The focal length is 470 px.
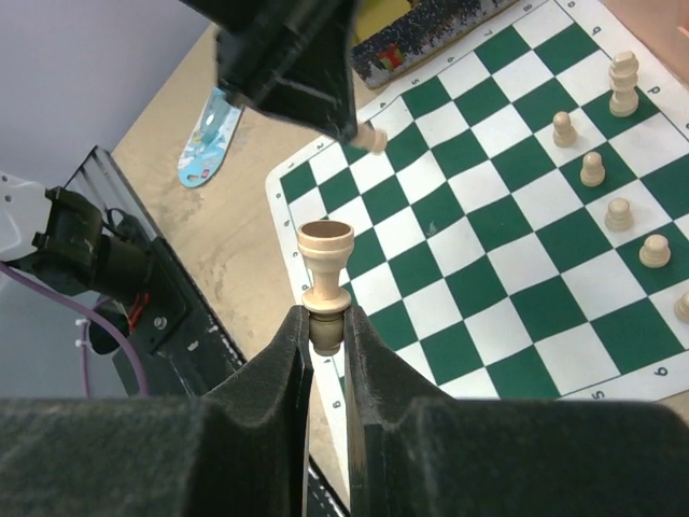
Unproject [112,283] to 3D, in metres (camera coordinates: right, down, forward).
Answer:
(-0.248, 0.027, 0.490)

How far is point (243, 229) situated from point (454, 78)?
254 mm

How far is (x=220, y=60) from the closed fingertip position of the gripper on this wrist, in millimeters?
159

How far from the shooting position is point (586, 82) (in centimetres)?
36.0

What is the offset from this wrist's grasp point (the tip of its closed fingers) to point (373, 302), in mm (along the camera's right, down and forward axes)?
(29, 18, 238)

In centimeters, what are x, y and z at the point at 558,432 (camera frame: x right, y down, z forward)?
(1.5, 1.2, 3.3)

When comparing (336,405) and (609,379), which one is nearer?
(336,405)

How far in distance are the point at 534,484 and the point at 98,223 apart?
1.669 feet

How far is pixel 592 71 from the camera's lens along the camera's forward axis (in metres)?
0.360

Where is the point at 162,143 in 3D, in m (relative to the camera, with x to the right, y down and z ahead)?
(-0.250, -0.157, 0.635)

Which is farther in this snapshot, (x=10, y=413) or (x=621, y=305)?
(x=621, y=305)

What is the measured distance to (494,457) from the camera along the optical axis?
0.032 metres

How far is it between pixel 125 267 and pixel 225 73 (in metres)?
0.344

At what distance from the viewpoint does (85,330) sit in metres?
0.552

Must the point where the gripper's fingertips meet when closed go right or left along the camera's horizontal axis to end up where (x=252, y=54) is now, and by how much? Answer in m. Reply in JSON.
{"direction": "left", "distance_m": 0.038}

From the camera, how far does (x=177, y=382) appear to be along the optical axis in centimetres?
46.1

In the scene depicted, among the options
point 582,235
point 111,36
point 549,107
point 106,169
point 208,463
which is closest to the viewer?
point 208,463

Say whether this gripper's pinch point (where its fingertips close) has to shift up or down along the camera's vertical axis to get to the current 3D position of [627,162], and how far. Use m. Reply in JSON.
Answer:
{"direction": "up", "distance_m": 0.084}

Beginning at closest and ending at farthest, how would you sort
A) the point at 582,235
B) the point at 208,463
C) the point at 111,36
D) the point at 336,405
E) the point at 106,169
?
the point at 208,463, the point at 336,405, the point at 582,235, the point at 111,36, the point at 106,169

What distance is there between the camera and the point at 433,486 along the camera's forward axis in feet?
0.099

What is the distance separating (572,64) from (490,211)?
135 mm

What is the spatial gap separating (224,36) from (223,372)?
301 millimetres

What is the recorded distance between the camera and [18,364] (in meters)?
0.615

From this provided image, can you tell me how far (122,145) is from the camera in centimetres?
68.9

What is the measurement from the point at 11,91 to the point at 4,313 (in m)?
0.323

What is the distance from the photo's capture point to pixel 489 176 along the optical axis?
14.68 inches

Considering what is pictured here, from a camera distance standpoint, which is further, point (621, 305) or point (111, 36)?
point (111, 36)
